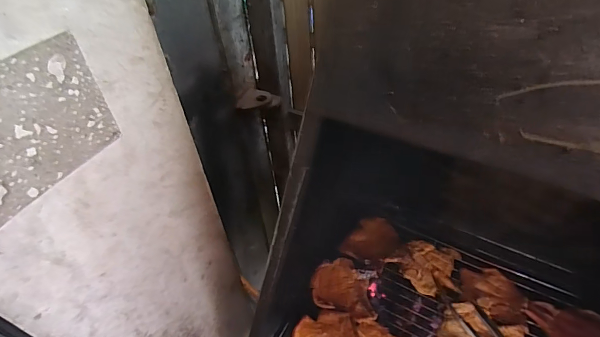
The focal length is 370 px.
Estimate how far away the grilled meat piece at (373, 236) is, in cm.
74.8
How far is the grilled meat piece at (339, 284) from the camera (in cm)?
67.5
